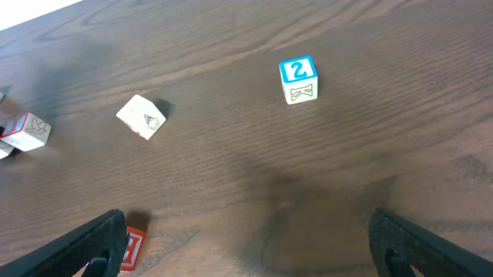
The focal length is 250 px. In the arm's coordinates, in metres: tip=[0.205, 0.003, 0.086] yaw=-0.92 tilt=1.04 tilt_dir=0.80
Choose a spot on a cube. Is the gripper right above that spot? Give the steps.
Cube: at (298, 72)
Spot straight below the gripper: (278, 263)
Gap right in the picture ~ 0.032 m
Gap up in the picture ~ 0.148 m
Picture right, in the arm's axes = (cos(yaw), sin(yaw)) = (cos(-0.92), sin(-0.92)) = (0.606, -0.796)
Picture up, in the arm's axes = (-sin(yaw), cos(yaw)) = (0.796, 0.606)
Move = gap right * picture right + gap up * picture up = 0.032 * (0.606, -0.796) + 0.148 * (0.796, 0.606) = (0.137, 0.064) m
Target = tip + move = (0.205, 0.003) + (0.137, 0.064) = (0.342, 0.067) m
Length of the move = sqrt(0.137**2 + 0.064**2) = 0.151 m
Lined up (within 0.02 m)? 0.151 >= 0.02, so no
